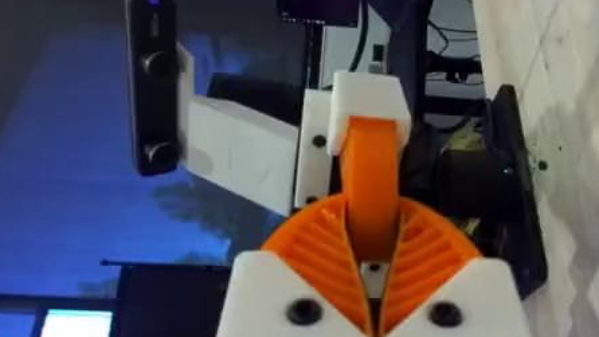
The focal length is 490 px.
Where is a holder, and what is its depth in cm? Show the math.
Position in the image: (364, 97)
Edges: (329, 113), (408, 113)
Apparent size = 408 − 329 = 79 px
True size ≈ 3.3 cm
Distance from the camera = focal length × true size ÷ apparent size = 490 × 3.3 ÷ 79 = 20.5 cm
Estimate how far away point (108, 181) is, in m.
2.506
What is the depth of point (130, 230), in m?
2.411
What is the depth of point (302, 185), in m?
0.285
